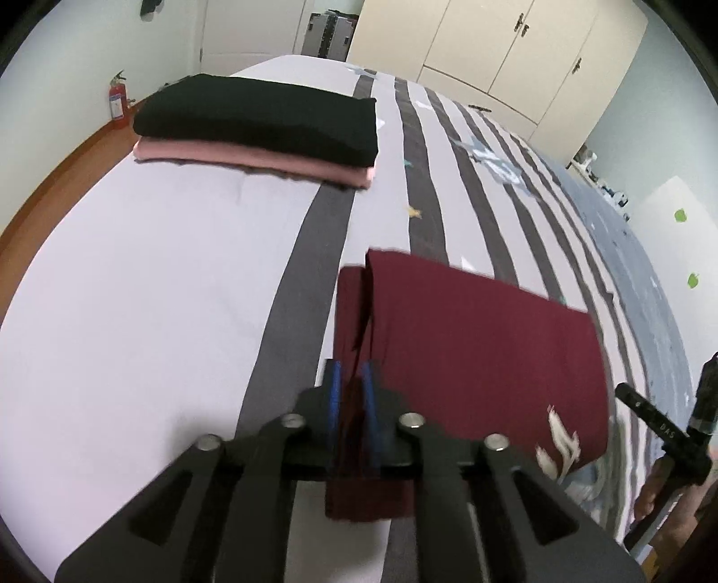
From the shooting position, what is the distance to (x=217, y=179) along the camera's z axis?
23.9 centimetres

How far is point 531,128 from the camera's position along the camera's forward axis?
117.2 centimetres

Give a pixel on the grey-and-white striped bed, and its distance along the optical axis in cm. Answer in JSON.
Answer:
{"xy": [148, 291], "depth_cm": 16.4}

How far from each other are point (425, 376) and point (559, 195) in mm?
698

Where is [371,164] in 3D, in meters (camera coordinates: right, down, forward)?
(0.019, -0.128, 0.250)

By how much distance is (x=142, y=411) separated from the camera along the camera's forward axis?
0.402ft

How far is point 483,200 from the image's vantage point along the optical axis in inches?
13.86

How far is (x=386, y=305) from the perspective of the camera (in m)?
0.17

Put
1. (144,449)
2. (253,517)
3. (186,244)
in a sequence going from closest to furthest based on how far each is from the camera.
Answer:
(253,517), (144,449), (186,244)

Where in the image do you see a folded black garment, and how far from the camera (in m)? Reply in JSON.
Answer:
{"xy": [260, 112], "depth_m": 0.226}

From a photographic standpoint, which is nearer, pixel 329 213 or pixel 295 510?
pixel 295 510

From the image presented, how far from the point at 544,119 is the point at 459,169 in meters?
1.47

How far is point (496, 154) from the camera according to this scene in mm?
505

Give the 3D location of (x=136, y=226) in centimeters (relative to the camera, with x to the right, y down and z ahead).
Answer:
(-19.5, -6.1, 18.7)

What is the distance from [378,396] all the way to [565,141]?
1.99 metres

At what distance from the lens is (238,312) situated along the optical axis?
0.18 metres

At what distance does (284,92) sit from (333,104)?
65 millimetres

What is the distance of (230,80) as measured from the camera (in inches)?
10.19

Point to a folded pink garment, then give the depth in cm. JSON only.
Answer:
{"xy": [251, 159], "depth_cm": 24.1}

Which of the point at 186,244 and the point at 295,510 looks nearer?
the point at 295,510
